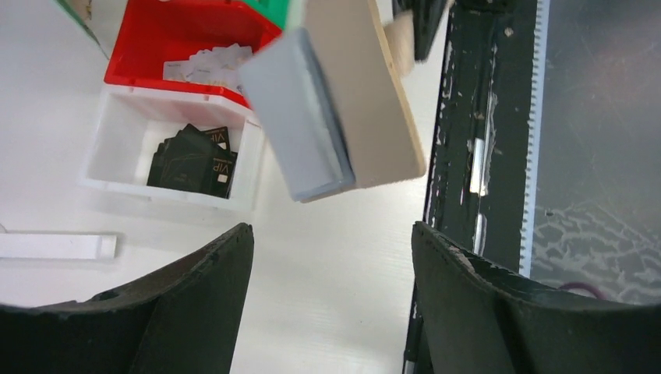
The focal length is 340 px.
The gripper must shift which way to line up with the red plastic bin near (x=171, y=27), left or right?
Left.

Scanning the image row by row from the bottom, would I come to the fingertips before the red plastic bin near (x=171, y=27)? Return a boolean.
True.

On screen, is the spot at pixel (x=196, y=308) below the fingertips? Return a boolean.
True.

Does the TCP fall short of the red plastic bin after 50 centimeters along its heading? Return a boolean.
False

